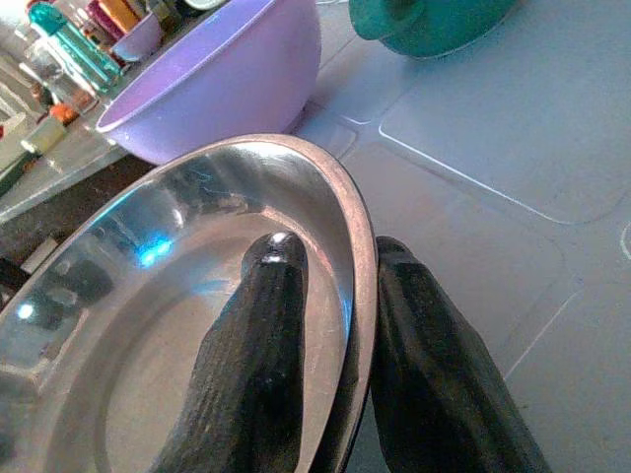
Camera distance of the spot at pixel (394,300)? Seen from the camera, the spot at pixel (394,300) lies at a depth of 7.0 centimetres.
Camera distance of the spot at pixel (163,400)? Seen from the camera, the spot at pixel (163,400) lies at a depth of 14.7 centimetres.
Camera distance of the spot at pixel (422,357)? Seen from the camera, the spot at pixel (422,357) lies at a depth of 6.1 centimetres.
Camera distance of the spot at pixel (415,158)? Seen from the camera, the spot at pixel (415,158) lies at a depth of 14.3 centimetres.
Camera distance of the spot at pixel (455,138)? Seen from the camera, the spot at pixel (455,138) lies at a depth of 14.0 centimetres.
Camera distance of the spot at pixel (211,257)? Seen from the camera, the spot at pixel (211,257) lies at a depth of 17.5 centimetres.
